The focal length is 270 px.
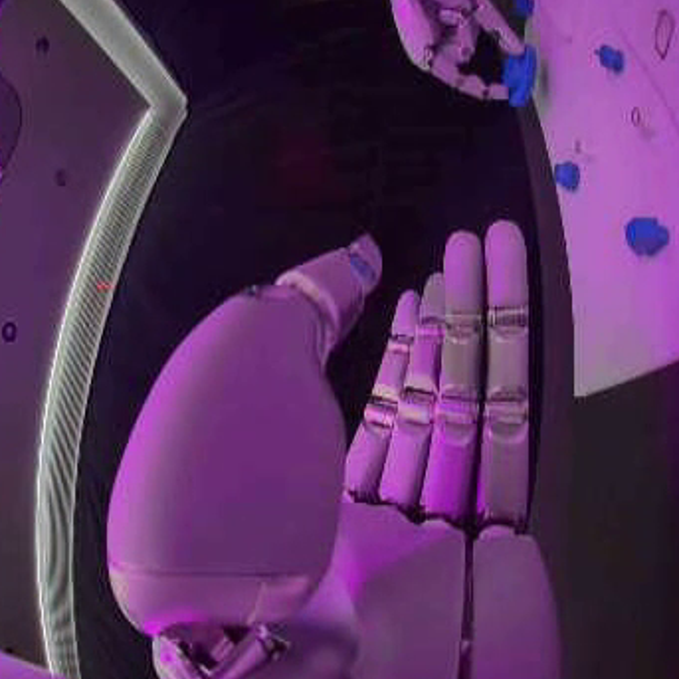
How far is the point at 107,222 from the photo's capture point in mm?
1199

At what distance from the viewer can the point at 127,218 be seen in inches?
50.66

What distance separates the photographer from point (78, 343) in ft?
3.511

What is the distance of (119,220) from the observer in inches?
49.33

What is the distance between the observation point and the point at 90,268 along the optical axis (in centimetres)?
112.8
